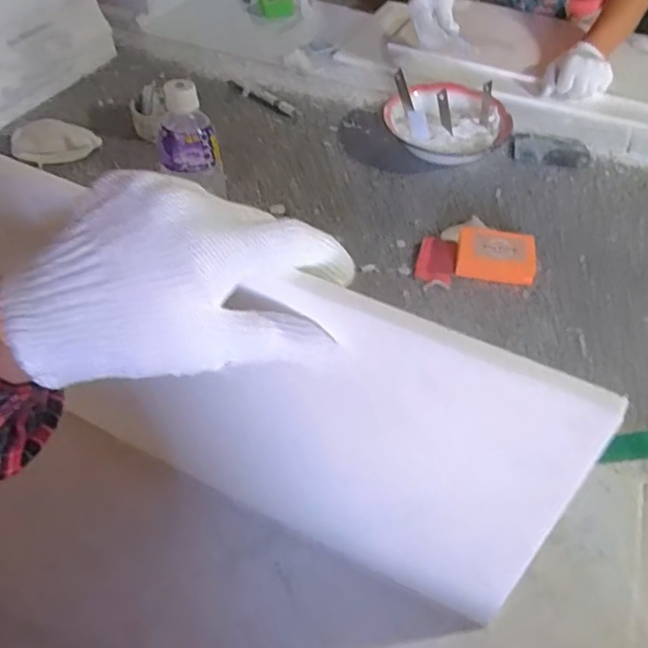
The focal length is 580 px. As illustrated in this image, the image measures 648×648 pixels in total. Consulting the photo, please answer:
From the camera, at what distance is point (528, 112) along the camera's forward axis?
0.883 meters

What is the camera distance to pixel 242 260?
258 millimetres

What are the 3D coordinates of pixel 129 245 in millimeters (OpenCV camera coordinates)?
(-79, -34, 251)

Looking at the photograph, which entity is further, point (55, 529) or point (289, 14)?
point (289, 14)

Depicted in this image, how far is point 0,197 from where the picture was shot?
0.339m

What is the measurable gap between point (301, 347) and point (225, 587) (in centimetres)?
29.2

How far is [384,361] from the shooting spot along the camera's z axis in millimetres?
271

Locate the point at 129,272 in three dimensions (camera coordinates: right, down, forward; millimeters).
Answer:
(-78, -23, 249)

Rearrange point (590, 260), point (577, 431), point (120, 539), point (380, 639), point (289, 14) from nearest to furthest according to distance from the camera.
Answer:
point (577, 431), point (380, 639), point (120, 539), point (590, 260), point (289, 14)

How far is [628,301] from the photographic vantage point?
661 mm

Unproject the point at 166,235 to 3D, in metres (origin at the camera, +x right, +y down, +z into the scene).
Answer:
(-0.064, -0.038, 0.249)

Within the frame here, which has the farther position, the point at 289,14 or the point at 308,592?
the point at 289,14

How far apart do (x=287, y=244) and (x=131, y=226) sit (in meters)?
0.065

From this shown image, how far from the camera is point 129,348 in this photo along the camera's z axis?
25.6cm

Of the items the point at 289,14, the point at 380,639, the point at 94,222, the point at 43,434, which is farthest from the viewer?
the point at 289,14

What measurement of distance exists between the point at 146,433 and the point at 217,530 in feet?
0.336

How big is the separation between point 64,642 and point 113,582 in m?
0.046

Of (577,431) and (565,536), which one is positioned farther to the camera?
(565,536)

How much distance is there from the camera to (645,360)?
0.606 m

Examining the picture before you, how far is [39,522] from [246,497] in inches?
7.04

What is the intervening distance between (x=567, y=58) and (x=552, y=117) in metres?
0.096

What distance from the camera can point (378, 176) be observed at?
0.822 m

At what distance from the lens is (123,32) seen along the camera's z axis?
43.06 inches
